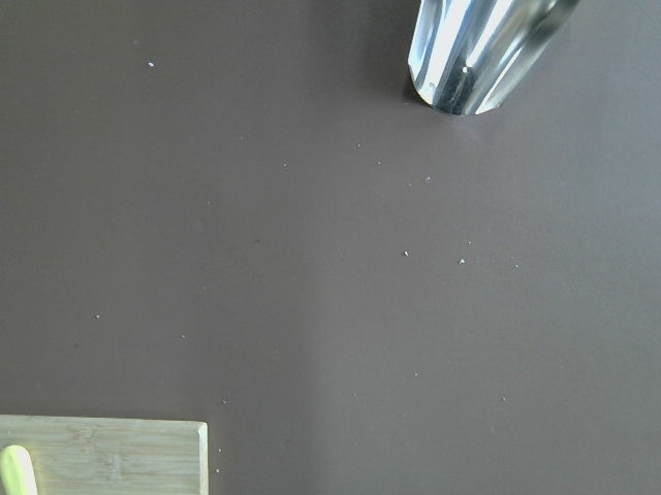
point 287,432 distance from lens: 35.1 cm.
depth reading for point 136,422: 35.4 cm.
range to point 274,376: 34.9 cm.
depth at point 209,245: 34.6 cm.
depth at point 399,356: 34.5 cm.
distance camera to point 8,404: 35.9 cm.
